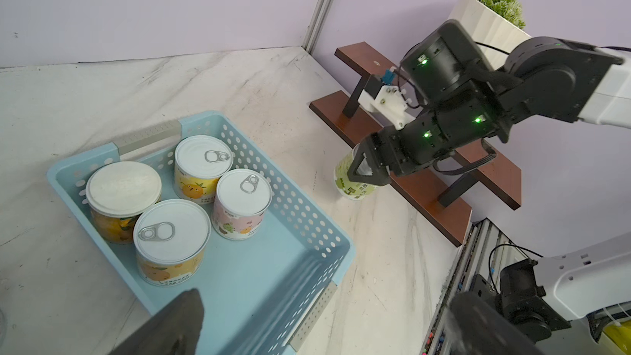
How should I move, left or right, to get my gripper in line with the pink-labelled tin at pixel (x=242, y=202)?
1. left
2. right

1

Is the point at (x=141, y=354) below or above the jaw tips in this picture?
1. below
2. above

1

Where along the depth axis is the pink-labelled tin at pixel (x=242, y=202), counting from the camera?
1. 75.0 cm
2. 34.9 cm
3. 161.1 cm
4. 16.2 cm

2

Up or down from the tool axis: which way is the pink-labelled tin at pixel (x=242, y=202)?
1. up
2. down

2

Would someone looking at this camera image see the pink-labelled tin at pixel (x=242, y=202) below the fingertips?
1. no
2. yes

1

